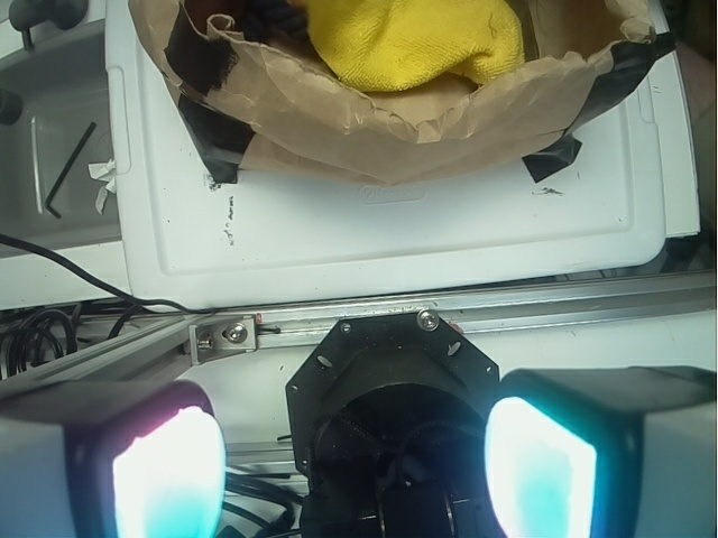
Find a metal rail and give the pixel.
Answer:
(449, 315)

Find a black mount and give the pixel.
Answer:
(393, 382)

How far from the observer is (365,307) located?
307mm

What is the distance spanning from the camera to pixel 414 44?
240mm

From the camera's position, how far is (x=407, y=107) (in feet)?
0.860

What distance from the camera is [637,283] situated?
0.947ft

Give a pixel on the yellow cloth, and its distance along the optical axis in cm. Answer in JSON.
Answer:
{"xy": [415, 38], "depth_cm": 23.8}

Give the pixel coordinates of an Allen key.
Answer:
(67, 168)

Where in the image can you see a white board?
(393, 224)

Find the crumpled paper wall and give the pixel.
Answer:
[370, 124]
